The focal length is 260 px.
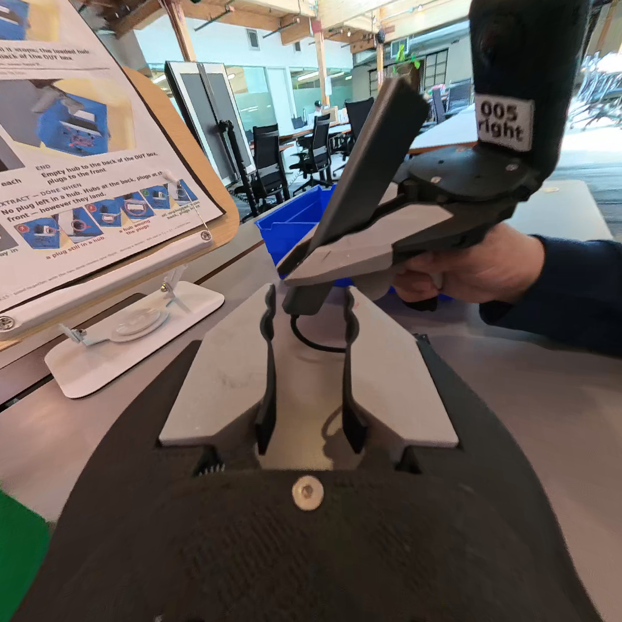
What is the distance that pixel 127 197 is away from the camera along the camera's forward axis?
291 millimetres

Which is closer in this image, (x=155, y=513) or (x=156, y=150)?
(x=155, y=513)

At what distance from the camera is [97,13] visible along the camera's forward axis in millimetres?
4793

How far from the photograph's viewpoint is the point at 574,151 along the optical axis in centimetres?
352.0

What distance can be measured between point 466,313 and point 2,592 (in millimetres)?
394

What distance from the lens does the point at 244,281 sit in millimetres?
466

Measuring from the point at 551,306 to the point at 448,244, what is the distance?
14.8 cm

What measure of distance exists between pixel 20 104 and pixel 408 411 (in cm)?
42.0

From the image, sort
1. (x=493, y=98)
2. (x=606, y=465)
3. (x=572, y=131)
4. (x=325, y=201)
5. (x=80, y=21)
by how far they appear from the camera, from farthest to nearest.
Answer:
(x=572, y=131) > (x=325, y=201) > (x=80, y=21) > (x=606, y=465) > (x=493, y=98)

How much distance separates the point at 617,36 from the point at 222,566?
306.69 inches

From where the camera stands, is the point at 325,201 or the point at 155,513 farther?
the point at 325,201

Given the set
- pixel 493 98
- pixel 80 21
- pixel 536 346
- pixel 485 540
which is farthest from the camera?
pixel 80 21

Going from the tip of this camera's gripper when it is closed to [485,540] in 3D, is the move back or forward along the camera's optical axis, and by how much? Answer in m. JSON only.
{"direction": "back", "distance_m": 0.108}

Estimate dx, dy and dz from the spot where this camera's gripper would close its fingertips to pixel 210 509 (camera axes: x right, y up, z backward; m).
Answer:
(-0.018, -0.051, 0.105)

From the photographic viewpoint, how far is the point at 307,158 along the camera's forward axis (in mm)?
3789

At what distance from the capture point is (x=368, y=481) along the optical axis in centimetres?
5.1

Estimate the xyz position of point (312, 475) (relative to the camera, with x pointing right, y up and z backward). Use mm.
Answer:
(0, -33, -53)

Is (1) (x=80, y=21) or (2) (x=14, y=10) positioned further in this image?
(1) (x=80, y=21)

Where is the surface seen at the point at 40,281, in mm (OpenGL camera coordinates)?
(-243, 26, -235)

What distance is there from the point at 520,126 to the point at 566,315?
0.529 ft

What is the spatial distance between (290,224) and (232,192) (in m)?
3.361

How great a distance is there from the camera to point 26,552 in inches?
6.04

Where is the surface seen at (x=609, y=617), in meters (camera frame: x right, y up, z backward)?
(0.140, -0.144, -0.123)

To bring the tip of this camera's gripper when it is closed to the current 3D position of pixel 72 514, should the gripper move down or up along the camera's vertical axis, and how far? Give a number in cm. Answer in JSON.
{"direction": "down", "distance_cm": 5.4}

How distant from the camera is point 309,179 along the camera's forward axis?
13.658 ft

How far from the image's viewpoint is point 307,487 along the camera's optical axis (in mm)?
52

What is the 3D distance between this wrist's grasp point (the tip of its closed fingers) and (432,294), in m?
0.122
